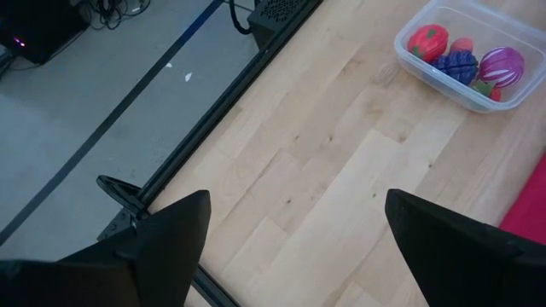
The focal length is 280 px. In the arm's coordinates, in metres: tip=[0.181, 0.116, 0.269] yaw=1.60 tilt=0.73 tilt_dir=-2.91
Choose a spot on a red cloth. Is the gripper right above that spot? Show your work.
Red cloth: at (524, 222)
Where the gripper would land: (321, 245)
Gap right in the image: about 0.240 m
Gap up in the image: about 0.021 m
Image right, in the arm's axes = (cos(yaw), sin(yaw)) = (cos(1.60), sin(1.60)) = (-0.029, 1.000)
Image up, in the arm's axes = (-sin(yaw), cos(yaw)) = (-1.000, -0.029)
Move = gap right * image right + gap up * image up = 0.240 * (-0.029, 1.000) + 0.021 * (-1.000, -0.029) = (-0.028, 0.239) m
New position = tip + move = (0.181, 0.116) + (-0.028, 0.239) = (0.153, 0.355) m
Distance to move = sqrt((-0.028)^2 + 0.239^2) = 0.241 m
Lined up (within 0.02 m)? 0.241 >= 0.02, so no
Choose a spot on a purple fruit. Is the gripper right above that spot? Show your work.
Purple fruit: at (503, 60)
Where the gripper would land: (321, 245)
Gap right in the image: about 0.245 m
Gap up in the image: about 0.216 m
Image right, in the arm's axes = (cos(yaw), sin(yaw)) = (cos(1.60), sin(1.60)) = (-0.029, 1.000)
Image up, in the arm's axes = (-sin(yaw), cos(yaw)) = (-1.000, -0.029)
Move = gap right * image right + gap up * image up = 0.245 * (-0.029, 1.000) + 0.216 * (-1.000, -0.029) = (-0.223, 0.239) m
New position = tip + move = (0.181, 0.116) + (-0.223, 0.239) = (-0.042, 0.355) m
Distance to move = sqrt((-0.223)^2 + 0.239^2) = 0.327 m
Lined up (within 0.02 m)? 0.327 >= 0.02, so no
